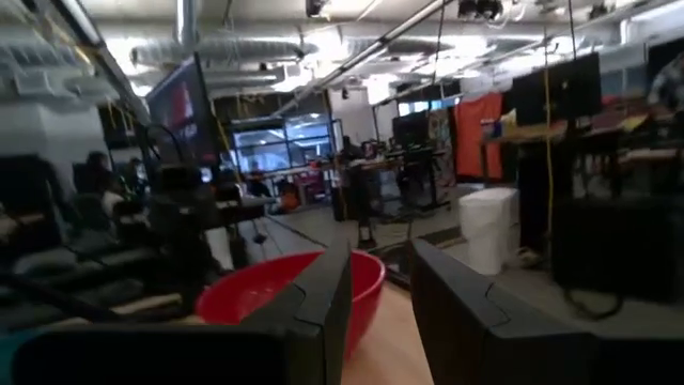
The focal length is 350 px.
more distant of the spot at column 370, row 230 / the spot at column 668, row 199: The spot at column 370, row 230
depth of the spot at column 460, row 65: 5.19 metres
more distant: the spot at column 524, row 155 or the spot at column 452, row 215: The spot at column 452, row 215
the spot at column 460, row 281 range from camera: 0.08 metres
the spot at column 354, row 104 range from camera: 5.69 metres
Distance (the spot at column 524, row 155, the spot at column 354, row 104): 3.41 metres
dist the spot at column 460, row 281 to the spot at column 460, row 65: 5.72 metres
